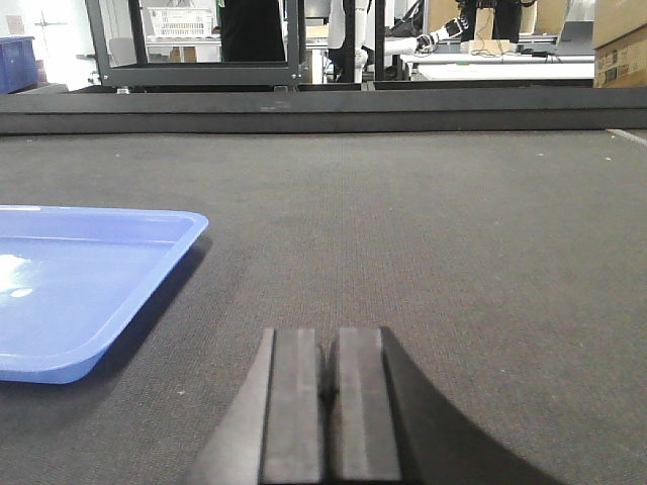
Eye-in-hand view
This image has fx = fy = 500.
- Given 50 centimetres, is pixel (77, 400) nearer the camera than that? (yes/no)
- Yes
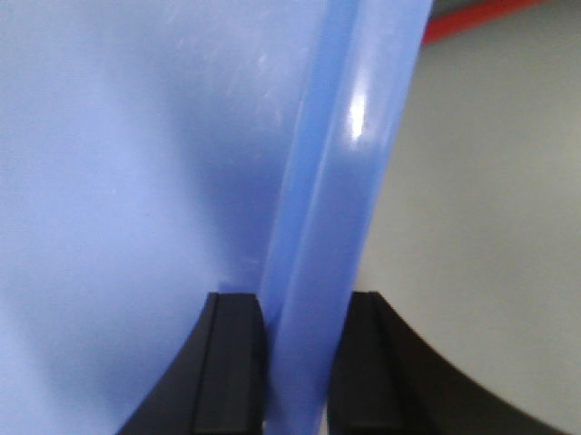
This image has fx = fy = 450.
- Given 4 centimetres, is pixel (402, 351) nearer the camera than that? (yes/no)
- No
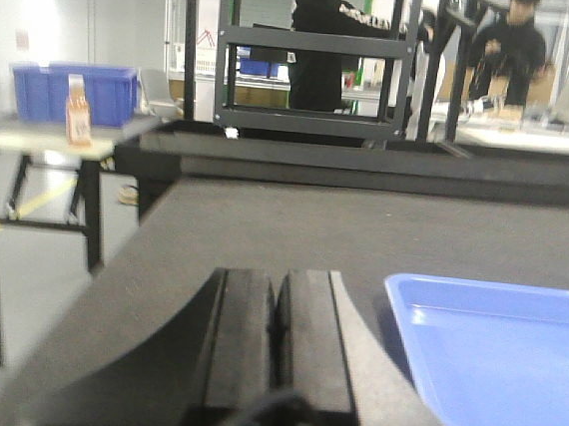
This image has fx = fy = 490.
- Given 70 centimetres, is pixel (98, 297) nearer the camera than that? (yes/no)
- Yes
